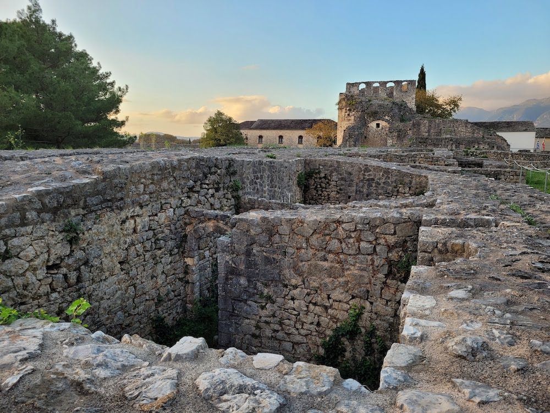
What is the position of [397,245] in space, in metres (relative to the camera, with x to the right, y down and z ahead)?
(1.37, 0.44, 4.19)

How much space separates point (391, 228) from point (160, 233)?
11.5 ft

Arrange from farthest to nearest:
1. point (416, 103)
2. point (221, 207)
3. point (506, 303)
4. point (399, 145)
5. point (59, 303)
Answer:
1. point (416, 103)
2. point (399, 145)
3. point (221, 207)
4. point (59, 303)
5. point (506, 303)

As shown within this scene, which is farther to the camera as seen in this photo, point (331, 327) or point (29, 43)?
point (29, 43)

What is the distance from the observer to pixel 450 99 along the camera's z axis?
44.5 m

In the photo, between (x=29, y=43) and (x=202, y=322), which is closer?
(x=202, y=322)

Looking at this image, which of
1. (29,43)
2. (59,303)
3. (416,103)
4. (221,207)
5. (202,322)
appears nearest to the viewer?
(59,303)

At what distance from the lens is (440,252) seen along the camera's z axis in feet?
11.8

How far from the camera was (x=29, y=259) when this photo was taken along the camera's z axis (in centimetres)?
391

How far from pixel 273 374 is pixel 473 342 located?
46.1 inches

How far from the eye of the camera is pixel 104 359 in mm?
2186

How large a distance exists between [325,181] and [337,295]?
7.52m

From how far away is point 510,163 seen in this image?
14086 millimetres

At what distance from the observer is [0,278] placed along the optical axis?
143 inches

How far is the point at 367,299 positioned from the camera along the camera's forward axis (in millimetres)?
4332

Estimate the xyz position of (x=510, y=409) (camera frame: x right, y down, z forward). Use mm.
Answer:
(1055, 912, 1686)

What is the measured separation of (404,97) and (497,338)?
43.4 metres

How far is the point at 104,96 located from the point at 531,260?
2014cm

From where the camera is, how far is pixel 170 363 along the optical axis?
2.25m

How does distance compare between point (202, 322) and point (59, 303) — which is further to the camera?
point (202, 322)

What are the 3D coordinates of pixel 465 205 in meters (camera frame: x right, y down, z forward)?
(2.55, -0.01, 5.02)

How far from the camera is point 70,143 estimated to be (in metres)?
16.9

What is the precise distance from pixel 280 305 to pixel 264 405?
9.69 feet
